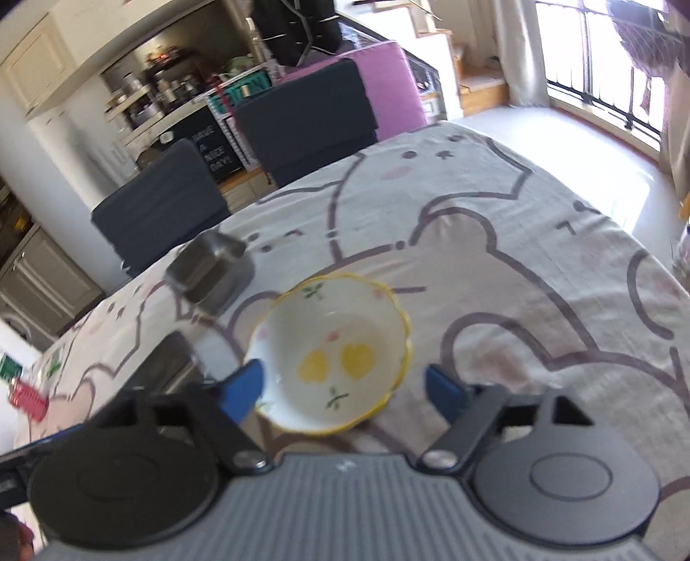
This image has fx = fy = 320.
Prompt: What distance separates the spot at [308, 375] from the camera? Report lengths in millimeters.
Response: 286 millimeters.

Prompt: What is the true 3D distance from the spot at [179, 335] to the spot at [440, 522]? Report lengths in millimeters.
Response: 353 millimeters.

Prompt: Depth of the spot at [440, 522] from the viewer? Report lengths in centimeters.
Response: 4.0 centimeters.

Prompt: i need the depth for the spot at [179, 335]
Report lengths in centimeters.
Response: 32.9 centimeters.

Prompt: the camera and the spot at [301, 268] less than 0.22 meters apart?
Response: No.

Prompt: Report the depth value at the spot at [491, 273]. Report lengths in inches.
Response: 11.6 inches.

